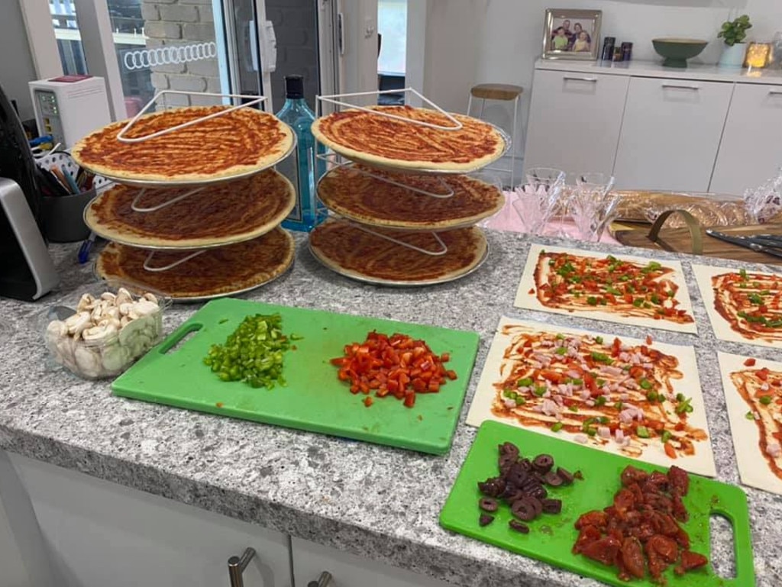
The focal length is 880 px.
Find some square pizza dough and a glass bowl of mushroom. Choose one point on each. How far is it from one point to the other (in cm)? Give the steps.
Square pizza dough: pixel (652, 448), depth ≈ 88.8 cm
Glass bowl of mushroom: pixel (105, 328), depth ≈ 96.0 cm
Offset in the image plane ≈ 58.8 cm
Depth offset = 96.0 - 88.8 = 7.2 cm
Distance = √(offset in the image plane² + depth offset²) = √(58.8² + 7.2²) = 59.2 cm
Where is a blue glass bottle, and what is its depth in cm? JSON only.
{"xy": [302, 159], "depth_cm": 129.1}
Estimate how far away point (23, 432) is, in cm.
91.5
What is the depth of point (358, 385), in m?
0.942
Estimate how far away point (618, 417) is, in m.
0.921
